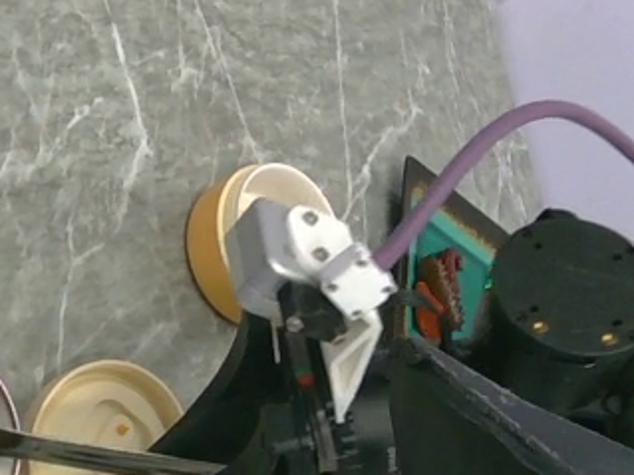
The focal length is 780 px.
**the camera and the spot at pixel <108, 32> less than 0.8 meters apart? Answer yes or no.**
Yes.

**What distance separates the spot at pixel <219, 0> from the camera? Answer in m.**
Depth: 0.660 meters.

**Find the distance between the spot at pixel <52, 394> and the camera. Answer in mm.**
Roughly 424 millimeters from the viewpoint.

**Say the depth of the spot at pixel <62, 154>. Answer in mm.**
Around 495 millimeters.

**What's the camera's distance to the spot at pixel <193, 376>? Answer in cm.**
53.0 centimeters.

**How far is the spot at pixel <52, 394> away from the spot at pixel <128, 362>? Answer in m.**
About 0.055 meters.

